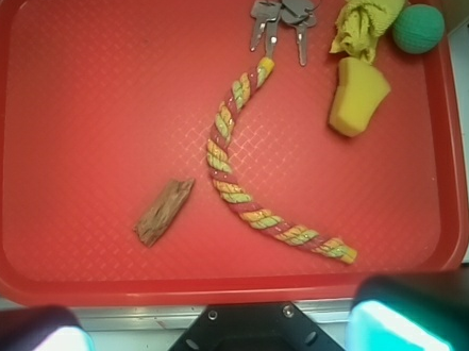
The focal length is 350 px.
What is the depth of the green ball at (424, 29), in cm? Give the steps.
True size ≈ 4.1 cm
Endpoints: (392, 29), (445, 29)
Apparent size = 445 - 392 = 53 px
Depth = focal length · true size / apparent size = 350 · 4.1 / 53 = 27.1 cm
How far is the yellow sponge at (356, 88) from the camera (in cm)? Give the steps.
True size ≈ 5.7 cm
Endpoints: (332, 127), (372, 65)
Apparent size = √((372 - 332)² + (127 - 65)²) = 74 px
Depth = focal length · true size / apparent size = 350 · 5.7 / 74 = 27.0 cm
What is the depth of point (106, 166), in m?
0.289
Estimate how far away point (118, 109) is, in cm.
29.3
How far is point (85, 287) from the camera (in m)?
0.275
